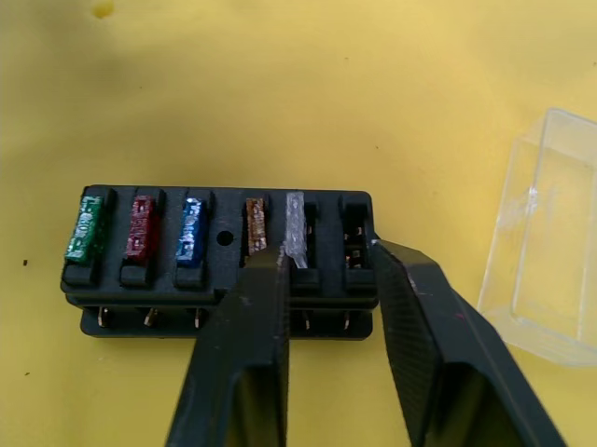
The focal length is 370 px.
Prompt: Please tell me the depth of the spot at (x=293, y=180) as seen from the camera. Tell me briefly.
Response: 14.8 cm or so.

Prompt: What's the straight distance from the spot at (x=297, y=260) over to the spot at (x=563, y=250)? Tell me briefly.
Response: 10.4 cm

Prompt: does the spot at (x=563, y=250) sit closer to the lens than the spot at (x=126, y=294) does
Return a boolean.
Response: False

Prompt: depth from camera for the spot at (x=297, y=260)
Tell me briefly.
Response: Its depth is about 10.8 cm.

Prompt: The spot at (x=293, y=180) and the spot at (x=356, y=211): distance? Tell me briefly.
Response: Estimated: 3.9 cm.

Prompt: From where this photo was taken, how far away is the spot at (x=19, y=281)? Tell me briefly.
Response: 12.6 cm, roughly.

